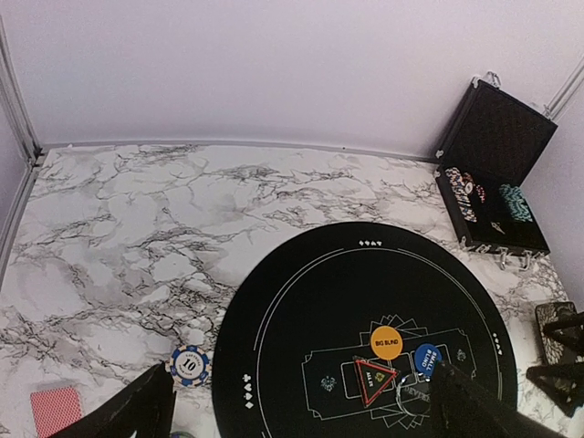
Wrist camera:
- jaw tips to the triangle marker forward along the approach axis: 0.179 m
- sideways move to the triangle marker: right by 0.097 m
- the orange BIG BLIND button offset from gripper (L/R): right by 0.118 m
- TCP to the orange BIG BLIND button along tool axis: 0.225 m
